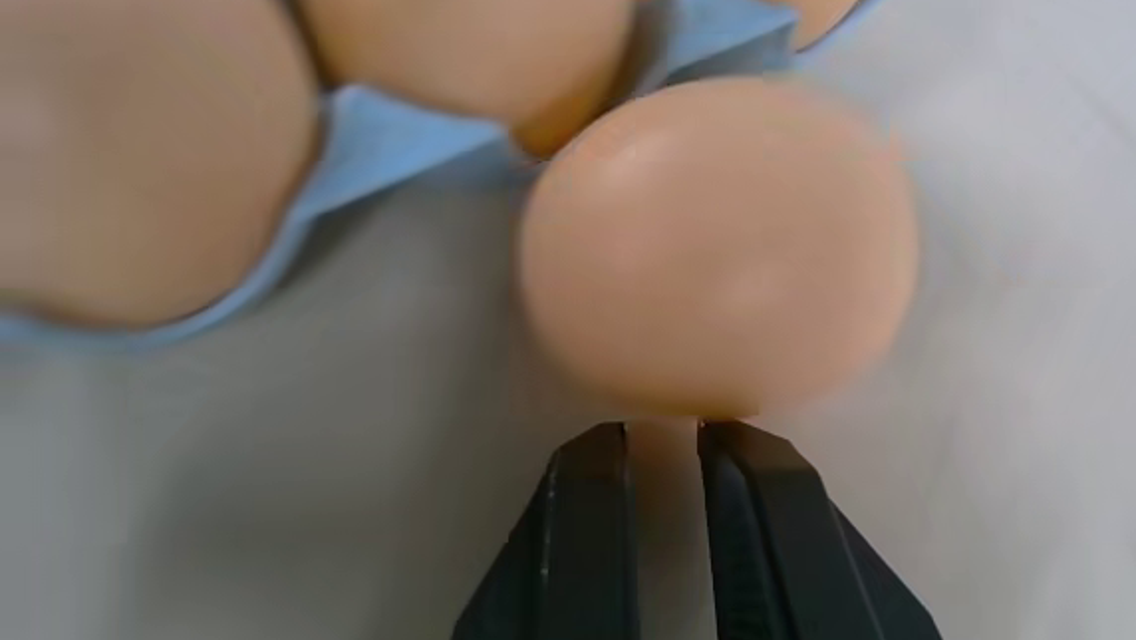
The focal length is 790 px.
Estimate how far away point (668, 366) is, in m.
0.08
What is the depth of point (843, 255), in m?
0.08
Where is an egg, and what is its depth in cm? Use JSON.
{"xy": [715, 245], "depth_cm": 8.0}
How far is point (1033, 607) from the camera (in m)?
0.11
